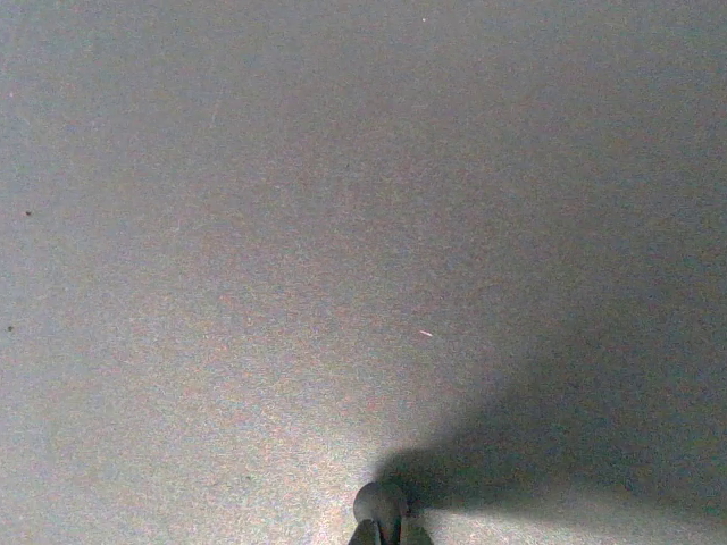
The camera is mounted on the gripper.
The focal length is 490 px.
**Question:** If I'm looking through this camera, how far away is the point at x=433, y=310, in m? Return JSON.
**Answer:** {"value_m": 0.120}

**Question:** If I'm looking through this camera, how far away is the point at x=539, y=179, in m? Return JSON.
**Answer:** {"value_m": 0.113}

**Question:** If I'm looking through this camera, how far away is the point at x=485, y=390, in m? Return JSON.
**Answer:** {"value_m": 0.115}

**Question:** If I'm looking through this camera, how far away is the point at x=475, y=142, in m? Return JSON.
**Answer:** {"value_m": 0.118}

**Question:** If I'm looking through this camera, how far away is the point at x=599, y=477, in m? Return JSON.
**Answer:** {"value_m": 0.106}

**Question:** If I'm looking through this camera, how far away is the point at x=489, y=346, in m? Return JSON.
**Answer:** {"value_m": 0.115}

